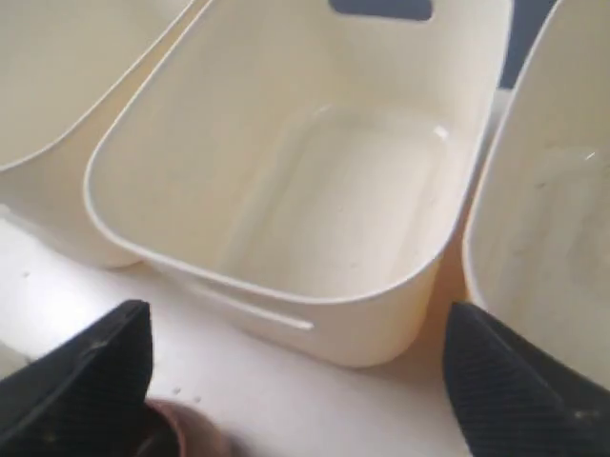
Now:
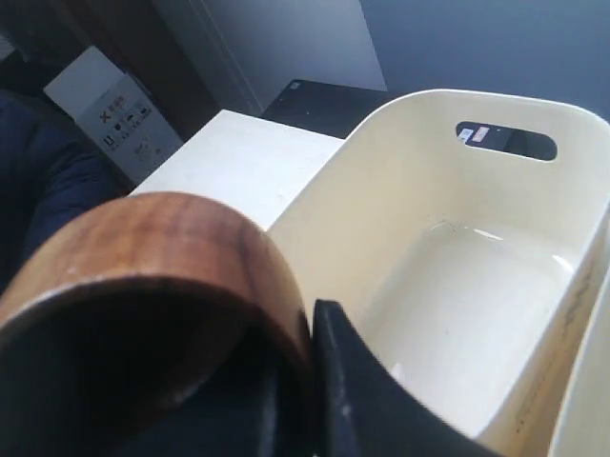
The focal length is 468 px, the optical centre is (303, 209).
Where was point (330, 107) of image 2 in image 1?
out of view
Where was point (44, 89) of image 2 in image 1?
out of view
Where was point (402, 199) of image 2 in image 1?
[105, 41]
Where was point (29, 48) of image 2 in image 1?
out of view
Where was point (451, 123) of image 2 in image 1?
out of view
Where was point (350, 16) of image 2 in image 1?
out of view
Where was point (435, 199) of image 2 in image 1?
[144, 46]
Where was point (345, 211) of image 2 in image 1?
[30, 42]
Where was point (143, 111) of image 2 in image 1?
out of view
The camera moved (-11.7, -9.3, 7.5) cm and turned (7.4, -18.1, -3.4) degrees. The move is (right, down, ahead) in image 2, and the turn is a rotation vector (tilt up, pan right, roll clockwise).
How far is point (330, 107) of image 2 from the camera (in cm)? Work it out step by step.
Match in image 1: out of view, so can't triangulate
Estimated depth ≈ 100.4 cm
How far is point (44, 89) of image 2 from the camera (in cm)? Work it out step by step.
Match in image 1: out of view, so can't triangulate
Estimated depth ≈ 131.5 cm
